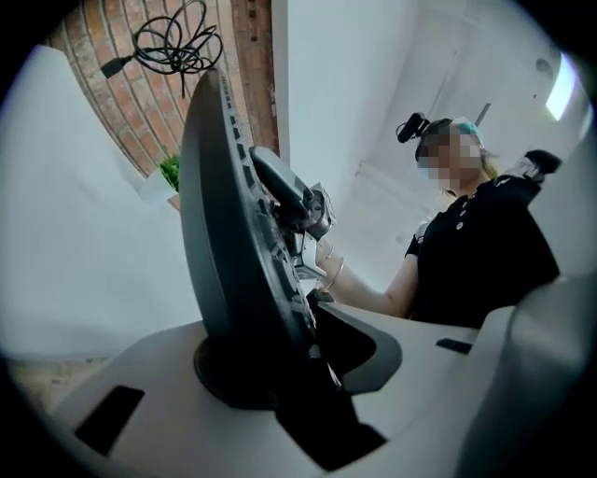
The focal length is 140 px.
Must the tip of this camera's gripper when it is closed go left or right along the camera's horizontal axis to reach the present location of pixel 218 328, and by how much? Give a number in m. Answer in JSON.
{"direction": "left", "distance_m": 0.053}

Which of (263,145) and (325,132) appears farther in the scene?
(325,132)

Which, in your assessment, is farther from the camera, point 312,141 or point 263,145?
point 312,141

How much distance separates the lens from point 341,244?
3128 mm

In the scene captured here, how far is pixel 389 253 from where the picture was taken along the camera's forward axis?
2626 mm

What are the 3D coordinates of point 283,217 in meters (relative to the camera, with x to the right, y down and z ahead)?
(-0.020, -0.029, 0.205)

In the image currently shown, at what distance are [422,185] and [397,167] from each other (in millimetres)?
417

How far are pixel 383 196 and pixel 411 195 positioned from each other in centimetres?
45.4

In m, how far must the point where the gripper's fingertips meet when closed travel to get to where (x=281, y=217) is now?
0.130

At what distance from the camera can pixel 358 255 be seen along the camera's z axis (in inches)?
117.48

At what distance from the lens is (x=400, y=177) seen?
5.485ft

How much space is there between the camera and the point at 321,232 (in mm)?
196

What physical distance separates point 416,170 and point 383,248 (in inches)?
65.70

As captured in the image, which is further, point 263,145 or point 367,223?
point 367,223

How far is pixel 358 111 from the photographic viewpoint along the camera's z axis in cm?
90.8

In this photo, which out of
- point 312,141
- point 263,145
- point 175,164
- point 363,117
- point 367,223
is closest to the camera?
point 175,164

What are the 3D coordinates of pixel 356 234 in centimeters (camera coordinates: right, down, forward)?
(129.6, -3.9, 290.5)

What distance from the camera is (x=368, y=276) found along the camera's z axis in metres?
2.990

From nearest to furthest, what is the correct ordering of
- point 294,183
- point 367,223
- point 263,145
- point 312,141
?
point 294,183, point 263,145, point 312,141, point 367,223

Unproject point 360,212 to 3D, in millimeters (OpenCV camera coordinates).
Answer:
(1292, -490, 2691)

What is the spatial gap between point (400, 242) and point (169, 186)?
10.243 feet

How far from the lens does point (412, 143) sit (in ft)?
4.301

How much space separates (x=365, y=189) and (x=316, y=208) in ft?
8.148

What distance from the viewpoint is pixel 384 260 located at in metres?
2.729

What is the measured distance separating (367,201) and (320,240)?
259.7 cm

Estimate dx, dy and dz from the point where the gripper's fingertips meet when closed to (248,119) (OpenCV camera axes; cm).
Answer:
(-24.3, -63.0, 44.5)
